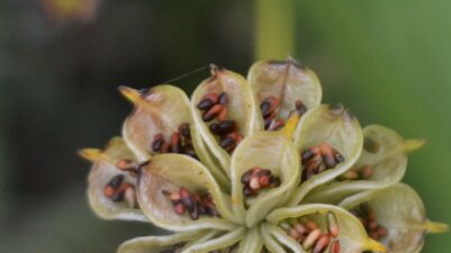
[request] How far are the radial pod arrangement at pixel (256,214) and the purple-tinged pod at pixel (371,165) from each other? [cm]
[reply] Around 1.2 cm.
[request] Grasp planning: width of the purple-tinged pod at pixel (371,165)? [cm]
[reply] Around 0.5 cm.
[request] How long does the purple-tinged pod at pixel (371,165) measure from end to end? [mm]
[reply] Around 11 mm.
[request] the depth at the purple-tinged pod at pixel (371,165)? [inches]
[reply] Around 3.9 in.
